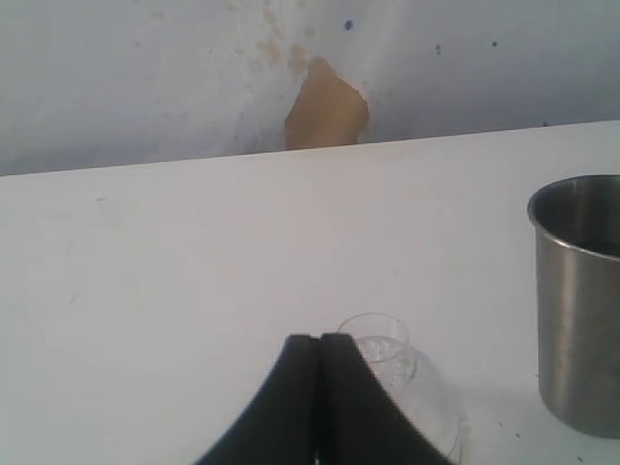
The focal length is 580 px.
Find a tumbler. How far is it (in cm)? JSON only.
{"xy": [613, 310], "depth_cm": 27.5}
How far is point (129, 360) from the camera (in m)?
0.415
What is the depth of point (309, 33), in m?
0.685
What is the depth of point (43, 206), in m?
0.657
